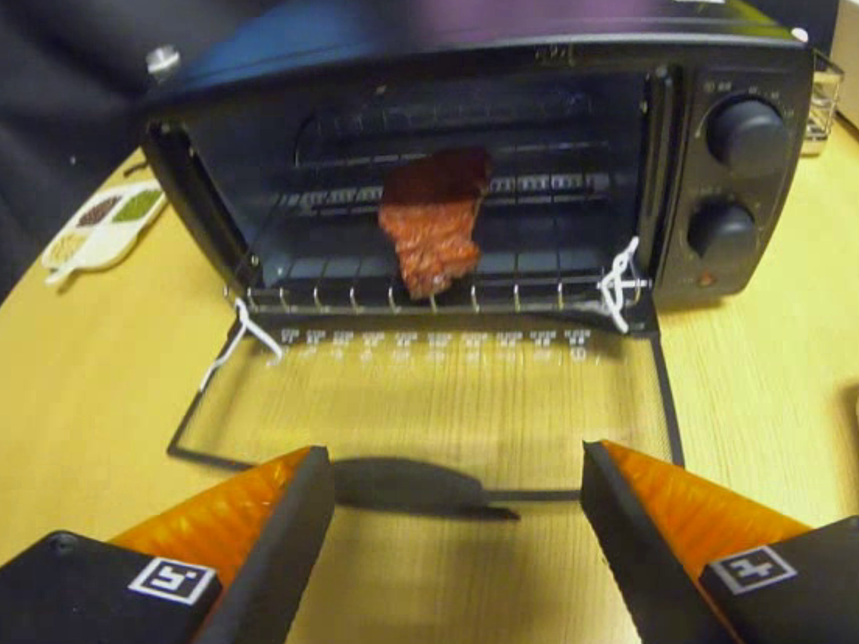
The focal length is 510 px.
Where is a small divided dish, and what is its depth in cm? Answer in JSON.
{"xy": [105, 229], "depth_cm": 47.2}
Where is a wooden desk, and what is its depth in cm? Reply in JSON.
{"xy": [839, 291], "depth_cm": 27.6}
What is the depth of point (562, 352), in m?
0.29
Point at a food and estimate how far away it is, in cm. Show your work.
Pixel: (434, 221)
Edge pixels: (378, 224), (475, 224)
Span in pixels = 475 - 378 = 97 px
Physical span ~ 5.3 cm
Depth = focal length * physical span / span in pixels = 510 * 5.3 / 97 = 27.9 cm
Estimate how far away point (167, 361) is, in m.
0.33
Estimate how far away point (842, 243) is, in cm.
30.9
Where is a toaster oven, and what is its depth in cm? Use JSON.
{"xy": [481, 151], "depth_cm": 32.9}
